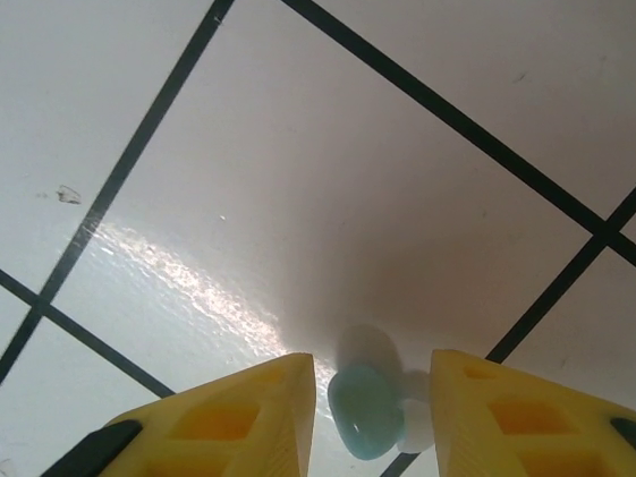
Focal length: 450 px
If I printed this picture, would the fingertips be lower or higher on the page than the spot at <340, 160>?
lower
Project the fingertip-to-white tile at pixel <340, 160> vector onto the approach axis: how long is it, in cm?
2.9 cm
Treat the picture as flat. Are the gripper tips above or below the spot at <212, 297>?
below
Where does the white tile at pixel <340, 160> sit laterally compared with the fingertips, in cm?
left 0.7 cm
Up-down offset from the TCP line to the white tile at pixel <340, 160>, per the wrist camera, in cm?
up 3.7 cm
